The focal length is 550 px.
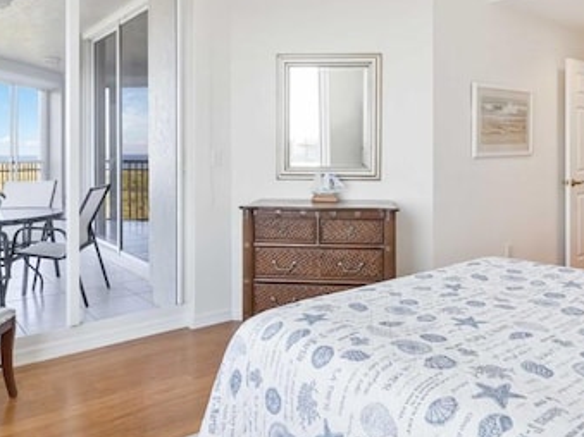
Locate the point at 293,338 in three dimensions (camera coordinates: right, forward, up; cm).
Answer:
(1, 157, -33)

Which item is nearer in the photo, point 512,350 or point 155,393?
point 512,350

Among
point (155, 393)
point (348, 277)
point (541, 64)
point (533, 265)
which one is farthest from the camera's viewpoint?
point (541, 64)

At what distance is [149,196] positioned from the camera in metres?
3.94

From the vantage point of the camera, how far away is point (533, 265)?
7.90 feet

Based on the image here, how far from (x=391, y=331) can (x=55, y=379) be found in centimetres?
216

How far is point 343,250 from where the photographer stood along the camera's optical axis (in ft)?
11.7

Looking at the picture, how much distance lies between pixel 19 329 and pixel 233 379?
2.16 metres

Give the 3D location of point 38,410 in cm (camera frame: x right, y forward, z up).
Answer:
(-117, 267, -88)

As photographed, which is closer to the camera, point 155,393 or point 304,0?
point 155,393

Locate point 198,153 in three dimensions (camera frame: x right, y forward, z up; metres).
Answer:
(-0.64, 3.84, 0.45)

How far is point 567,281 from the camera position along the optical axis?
2152 millimetres

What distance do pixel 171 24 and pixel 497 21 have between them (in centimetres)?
253

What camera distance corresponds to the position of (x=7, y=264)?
11.3 ft

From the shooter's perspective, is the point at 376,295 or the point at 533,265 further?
the point at 533,265

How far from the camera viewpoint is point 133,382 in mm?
2977

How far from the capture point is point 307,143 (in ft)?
13.1

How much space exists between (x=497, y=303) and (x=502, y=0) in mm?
3174

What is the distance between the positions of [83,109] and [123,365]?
1565mm

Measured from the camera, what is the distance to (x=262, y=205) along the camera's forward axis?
11.8 ft

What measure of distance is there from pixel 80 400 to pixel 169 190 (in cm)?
155

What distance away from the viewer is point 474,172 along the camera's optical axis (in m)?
4.17

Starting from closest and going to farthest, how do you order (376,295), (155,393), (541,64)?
(376,295), (155,393), (541,64)
